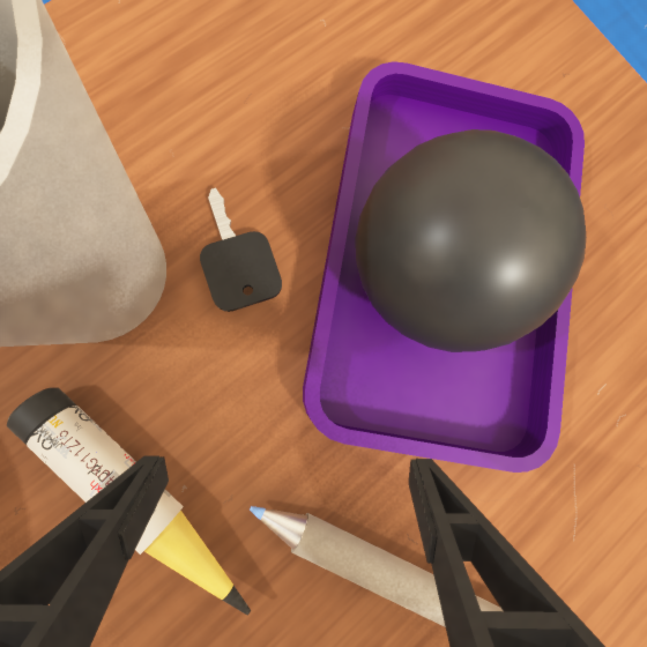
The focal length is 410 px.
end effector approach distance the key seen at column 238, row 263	0.070 m
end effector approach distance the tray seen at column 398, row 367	0.057 m
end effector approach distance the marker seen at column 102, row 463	0.020 m
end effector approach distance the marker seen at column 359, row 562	0.014 m
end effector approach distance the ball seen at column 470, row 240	0.017 m
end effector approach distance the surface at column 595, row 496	0.042 m
